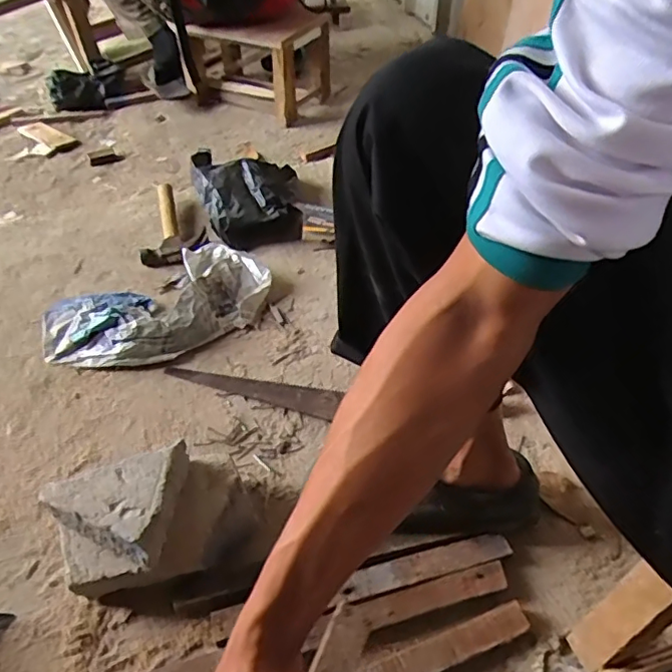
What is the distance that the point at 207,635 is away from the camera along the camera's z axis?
0.612m

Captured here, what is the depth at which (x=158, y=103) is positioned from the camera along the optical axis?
1.498 meters

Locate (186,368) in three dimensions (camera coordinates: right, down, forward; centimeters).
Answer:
(-23.0, 5.0, 87.9)

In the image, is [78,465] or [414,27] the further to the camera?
[414,27]

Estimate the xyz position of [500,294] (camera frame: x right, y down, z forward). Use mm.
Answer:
(91, -23, 314)

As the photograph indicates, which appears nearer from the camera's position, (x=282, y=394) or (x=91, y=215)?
(x=282, y=394)

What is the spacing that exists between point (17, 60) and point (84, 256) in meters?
1.043

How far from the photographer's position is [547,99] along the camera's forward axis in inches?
10.44

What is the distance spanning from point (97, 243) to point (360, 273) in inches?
29.51

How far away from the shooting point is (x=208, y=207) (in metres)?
1.061

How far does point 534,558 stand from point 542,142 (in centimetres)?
55.4

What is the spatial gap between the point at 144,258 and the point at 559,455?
2.479ft

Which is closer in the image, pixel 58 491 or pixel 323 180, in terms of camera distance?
pixel 58 491

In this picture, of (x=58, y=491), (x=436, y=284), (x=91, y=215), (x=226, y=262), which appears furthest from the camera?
(x=91, y=215)

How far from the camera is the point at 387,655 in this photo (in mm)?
594

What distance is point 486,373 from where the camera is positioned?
0.345m

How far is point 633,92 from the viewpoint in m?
0.247

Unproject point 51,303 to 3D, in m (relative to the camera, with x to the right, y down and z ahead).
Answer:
(-0.477, -0.055, 0.959)

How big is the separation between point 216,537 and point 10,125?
1.300 metres

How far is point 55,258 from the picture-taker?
105.7cm

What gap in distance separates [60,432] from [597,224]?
756mm

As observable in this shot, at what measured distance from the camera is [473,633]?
58.9 cm

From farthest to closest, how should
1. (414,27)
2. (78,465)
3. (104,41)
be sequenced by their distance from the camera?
(414,27), (104,41), (78,465)
